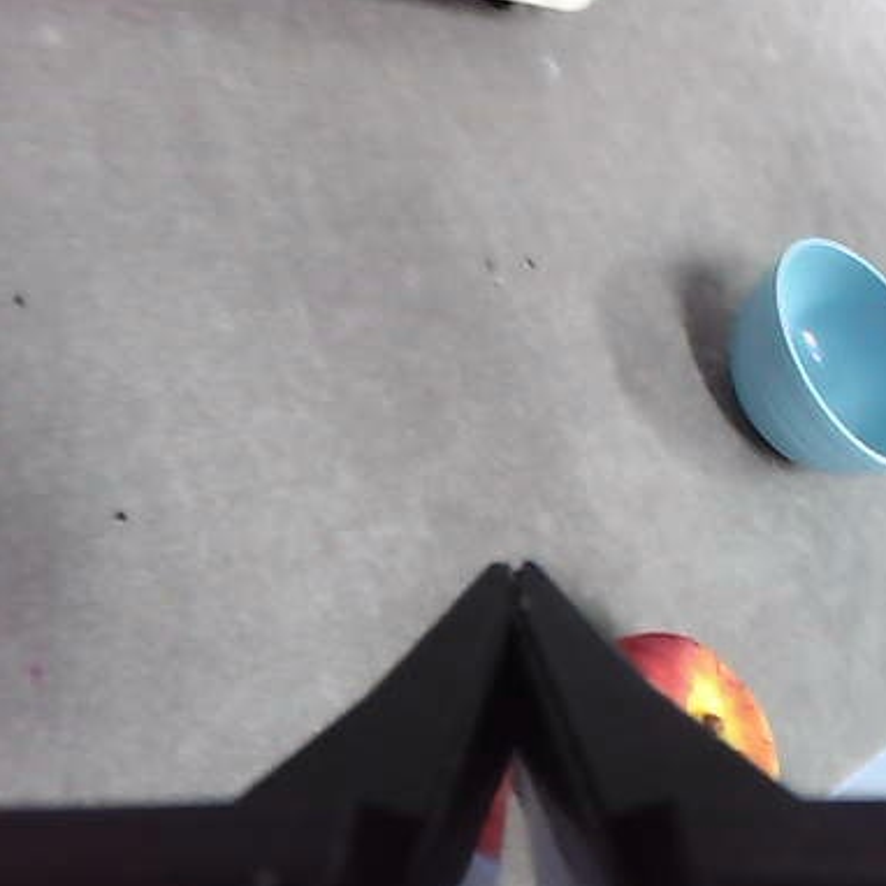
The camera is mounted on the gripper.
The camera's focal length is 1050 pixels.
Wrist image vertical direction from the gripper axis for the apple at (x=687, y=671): down
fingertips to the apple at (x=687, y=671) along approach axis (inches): 7
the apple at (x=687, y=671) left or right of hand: right
